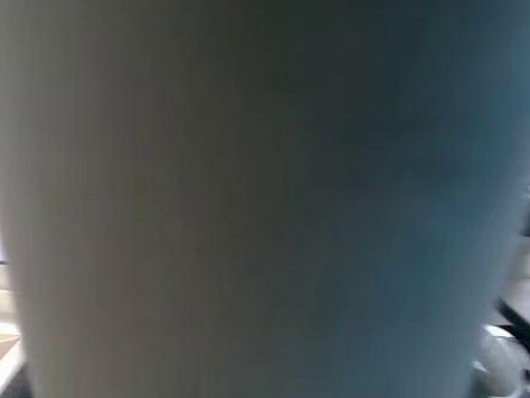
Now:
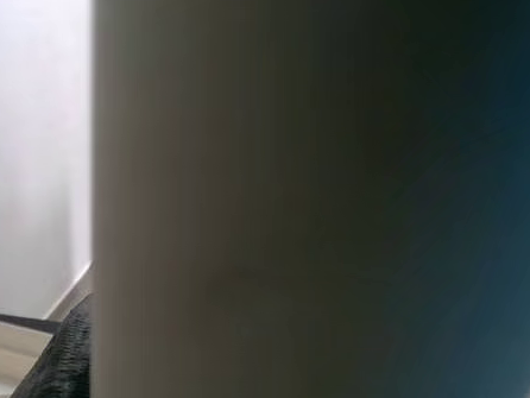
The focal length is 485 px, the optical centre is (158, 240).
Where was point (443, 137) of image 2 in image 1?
out of view
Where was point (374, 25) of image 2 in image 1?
out of view
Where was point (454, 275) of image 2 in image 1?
out of view
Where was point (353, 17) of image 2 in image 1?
out of view
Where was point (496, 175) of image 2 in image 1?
out of view
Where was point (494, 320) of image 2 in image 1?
out of view
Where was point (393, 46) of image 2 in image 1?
out of view
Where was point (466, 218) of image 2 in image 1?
out of view
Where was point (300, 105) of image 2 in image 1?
out of view
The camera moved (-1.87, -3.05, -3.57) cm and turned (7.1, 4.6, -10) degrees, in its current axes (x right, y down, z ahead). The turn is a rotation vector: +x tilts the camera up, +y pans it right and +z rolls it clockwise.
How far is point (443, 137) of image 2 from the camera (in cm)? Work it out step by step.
Match in image 1: out of view, so can't triangulate
Depth by eye ≈ 4.9 cm
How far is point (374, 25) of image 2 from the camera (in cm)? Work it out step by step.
Match in image 1: out of view, so can't triangulate
Depth by eye ≈ 4.7 cm
